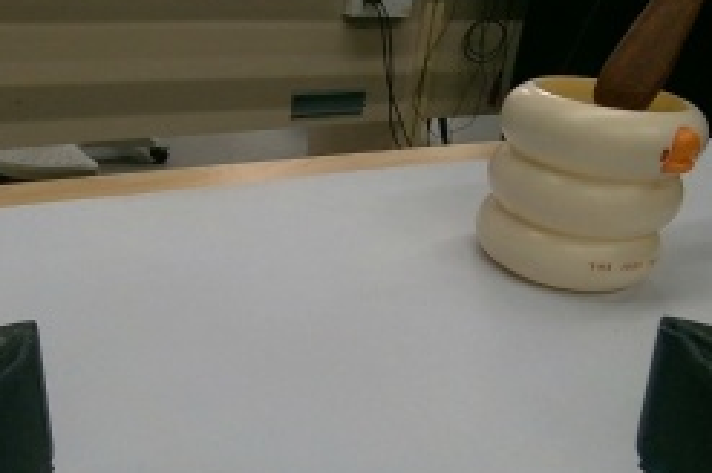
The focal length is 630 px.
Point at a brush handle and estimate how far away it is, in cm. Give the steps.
Pixel: (644, 56)
Edge pixels: (638, 18), (680, 44)
Size in the image = √((680 − 638)² + (44 − 18)²) = 49 px
Physical size ≈ 2.5 cm
Depth = focal length × physical size ÷ size in the image = 630 × 2.5 ÷ 49 = 32.1 cm
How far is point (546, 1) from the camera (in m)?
1.337
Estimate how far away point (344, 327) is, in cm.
30.3
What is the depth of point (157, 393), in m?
0.254
